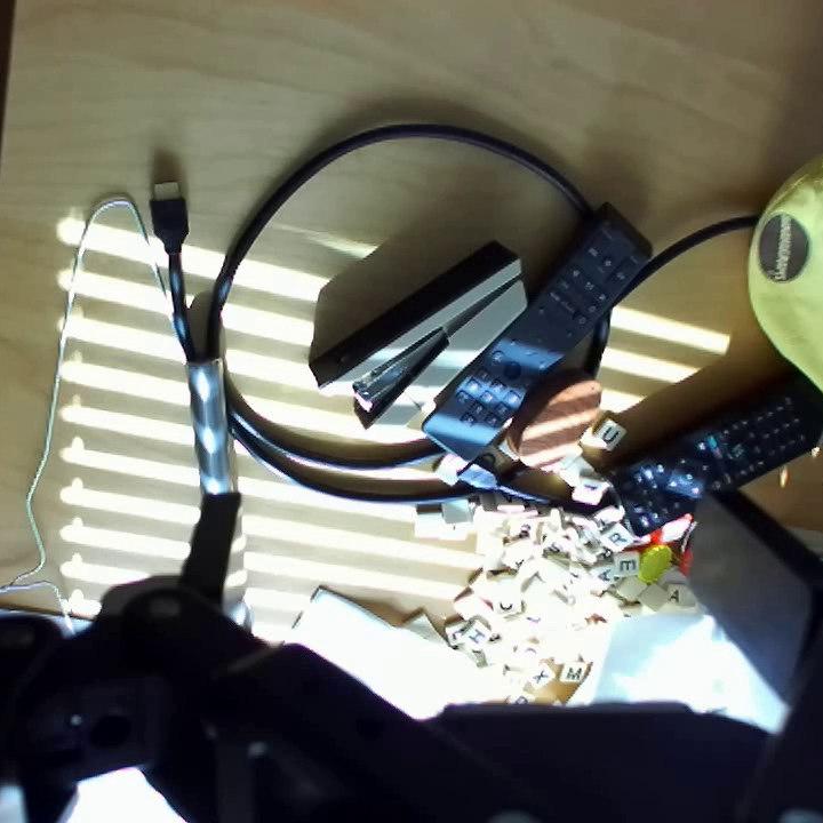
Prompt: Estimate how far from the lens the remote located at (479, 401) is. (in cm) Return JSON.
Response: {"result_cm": 53.5}

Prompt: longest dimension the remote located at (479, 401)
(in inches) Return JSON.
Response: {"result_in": 6.9}

